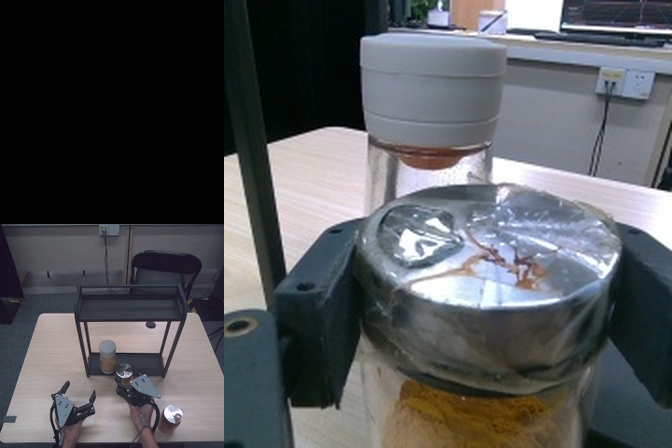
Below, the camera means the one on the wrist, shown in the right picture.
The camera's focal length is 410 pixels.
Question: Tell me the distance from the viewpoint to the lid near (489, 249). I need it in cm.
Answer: approximately 7.7 cm

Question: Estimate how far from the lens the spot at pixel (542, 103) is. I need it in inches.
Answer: approximately 58.8 in

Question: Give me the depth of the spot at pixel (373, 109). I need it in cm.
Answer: approximately 14.4 cm

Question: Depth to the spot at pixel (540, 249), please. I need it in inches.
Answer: approximately 3.1 in

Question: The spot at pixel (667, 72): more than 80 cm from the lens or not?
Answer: yes

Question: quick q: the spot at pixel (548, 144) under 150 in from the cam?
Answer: yes

